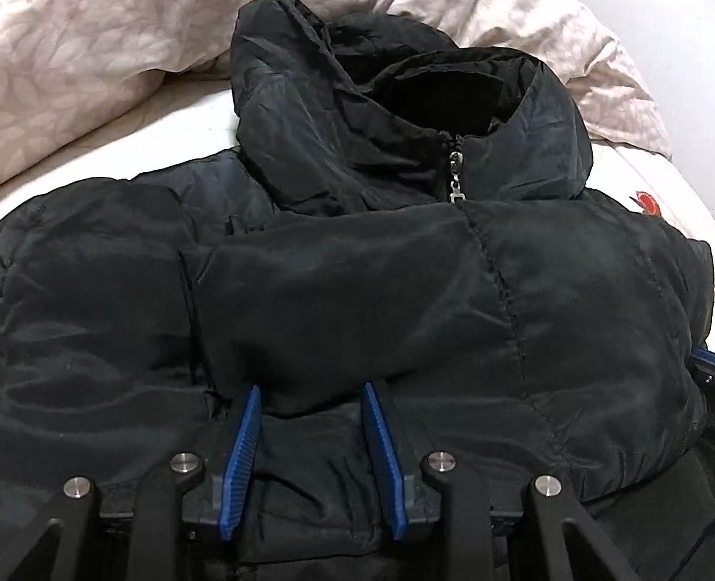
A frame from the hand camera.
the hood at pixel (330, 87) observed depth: 20 centimetres
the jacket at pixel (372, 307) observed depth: 11 centimetres
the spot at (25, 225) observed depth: 9 centimetres
